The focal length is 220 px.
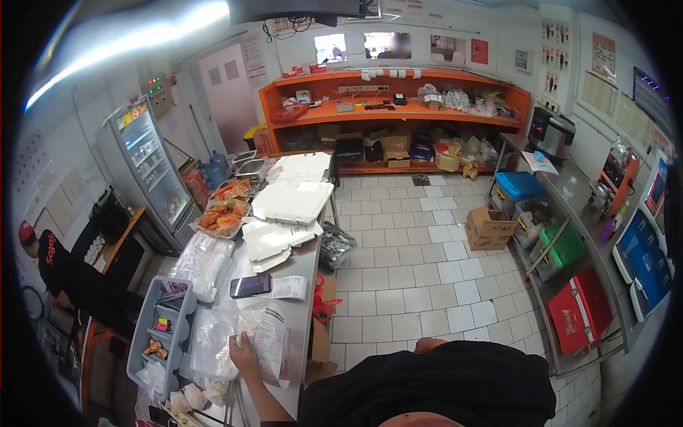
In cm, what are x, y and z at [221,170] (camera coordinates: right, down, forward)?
(-180.9, -56.0, 276.2)

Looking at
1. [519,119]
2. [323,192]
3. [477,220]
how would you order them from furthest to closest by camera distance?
[519,119], [477,220], [323,192]

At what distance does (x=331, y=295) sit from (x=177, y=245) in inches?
73.10

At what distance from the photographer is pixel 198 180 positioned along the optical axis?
2125 mm

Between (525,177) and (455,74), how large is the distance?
1328mm

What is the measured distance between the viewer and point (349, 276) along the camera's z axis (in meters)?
1.674

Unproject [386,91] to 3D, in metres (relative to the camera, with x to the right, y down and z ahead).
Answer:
(0.504, -1.478, 2.457)

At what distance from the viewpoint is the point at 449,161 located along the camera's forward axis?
2.224 m

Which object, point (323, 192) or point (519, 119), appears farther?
point (519, 119)

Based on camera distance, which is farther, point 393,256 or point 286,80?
point 286,80

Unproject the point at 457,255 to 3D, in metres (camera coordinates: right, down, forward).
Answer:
(0.945, 0.397, 1.679)

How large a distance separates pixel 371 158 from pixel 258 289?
2104 millimetres

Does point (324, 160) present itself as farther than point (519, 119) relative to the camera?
No

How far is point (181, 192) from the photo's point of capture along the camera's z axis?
1983mm

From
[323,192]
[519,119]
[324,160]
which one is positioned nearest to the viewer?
[323,192]

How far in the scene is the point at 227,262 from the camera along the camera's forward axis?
821mm

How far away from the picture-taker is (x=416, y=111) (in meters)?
2.041

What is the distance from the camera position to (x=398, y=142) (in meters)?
2.526

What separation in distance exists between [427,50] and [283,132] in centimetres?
214.1

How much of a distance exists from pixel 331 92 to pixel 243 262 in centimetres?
245.3

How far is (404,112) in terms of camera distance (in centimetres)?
203.2

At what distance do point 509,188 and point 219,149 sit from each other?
3.709 meters

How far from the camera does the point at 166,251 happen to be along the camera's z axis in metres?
2.028
